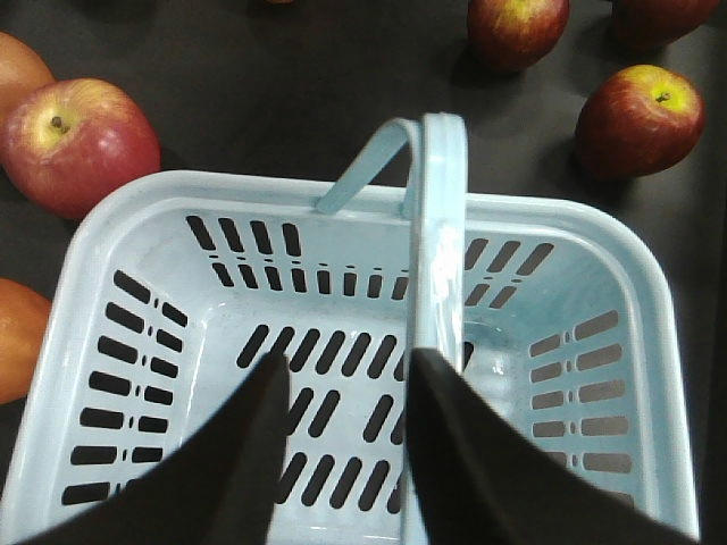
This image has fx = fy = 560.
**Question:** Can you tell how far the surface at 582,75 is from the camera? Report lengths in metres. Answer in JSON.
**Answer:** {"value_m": 0.475}

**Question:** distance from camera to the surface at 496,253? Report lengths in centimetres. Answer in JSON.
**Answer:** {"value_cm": 29.4}

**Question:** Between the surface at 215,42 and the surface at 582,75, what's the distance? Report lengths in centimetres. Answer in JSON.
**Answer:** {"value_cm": 31.9}

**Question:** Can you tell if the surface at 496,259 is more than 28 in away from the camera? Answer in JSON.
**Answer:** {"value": false}

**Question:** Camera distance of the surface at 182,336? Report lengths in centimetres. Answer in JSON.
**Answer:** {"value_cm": 36.6}

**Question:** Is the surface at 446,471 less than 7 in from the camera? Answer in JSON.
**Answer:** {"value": true}

